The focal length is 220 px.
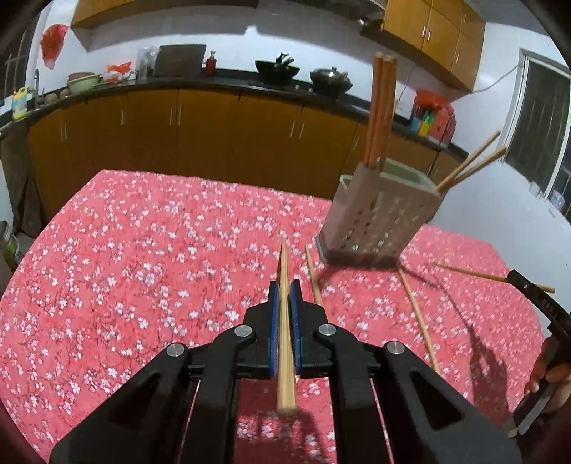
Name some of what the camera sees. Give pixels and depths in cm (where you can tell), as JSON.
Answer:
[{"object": "grey perforated utensil holder", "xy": [378, 217], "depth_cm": 25.2}, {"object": "table", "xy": [143, 250], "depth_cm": 23.4}, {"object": "wooden chopstick", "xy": [284, 271]}, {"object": "kitchen counter", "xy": [214, 80]}]

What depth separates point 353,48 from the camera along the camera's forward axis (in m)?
1.311

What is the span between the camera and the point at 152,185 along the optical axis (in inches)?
13.29

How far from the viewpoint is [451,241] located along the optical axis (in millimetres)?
467

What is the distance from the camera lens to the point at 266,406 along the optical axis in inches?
5.61

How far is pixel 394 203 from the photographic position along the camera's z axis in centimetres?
23.8

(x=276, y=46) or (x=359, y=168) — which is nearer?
(x=359, y=168)

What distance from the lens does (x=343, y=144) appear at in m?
1.346

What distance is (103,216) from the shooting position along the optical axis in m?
0.251

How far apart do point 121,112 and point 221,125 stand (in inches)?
28.17

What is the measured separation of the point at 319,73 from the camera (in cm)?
123.8

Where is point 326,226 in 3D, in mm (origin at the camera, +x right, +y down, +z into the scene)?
(58, -7, 303)

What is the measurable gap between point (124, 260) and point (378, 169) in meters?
0.306

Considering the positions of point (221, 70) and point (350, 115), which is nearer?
point (350, 115)

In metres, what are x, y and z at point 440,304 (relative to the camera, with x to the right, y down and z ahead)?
(0.255, 0.119, 0.279)

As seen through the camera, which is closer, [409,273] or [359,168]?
[359,168]

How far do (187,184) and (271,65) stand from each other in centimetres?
125.1

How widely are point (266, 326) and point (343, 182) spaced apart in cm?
21.9
